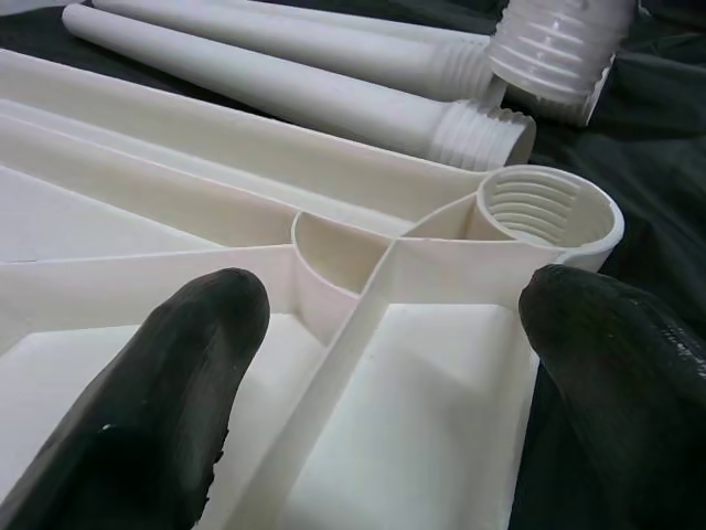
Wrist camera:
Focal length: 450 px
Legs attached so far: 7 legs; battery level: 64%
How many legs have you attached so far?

7 legs

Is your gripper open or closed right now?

My gripper is open.

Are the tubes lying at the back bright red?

No, they're white.

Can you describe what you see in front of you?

A white plastic tray-like part with several walled compartments and a round threaded socket at one corner sits between my two dark fingers. Behind it lie some white tubes with threaded ends, along with another ribbed white plastic piece. Everything appears to rest on dark fabric.

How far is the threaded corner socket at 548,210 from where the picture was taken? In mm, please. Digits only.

174

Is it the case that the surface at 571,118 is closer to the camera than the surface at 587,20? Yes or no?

No

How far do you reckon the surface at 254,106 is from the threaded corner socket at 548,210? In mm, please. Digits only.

167

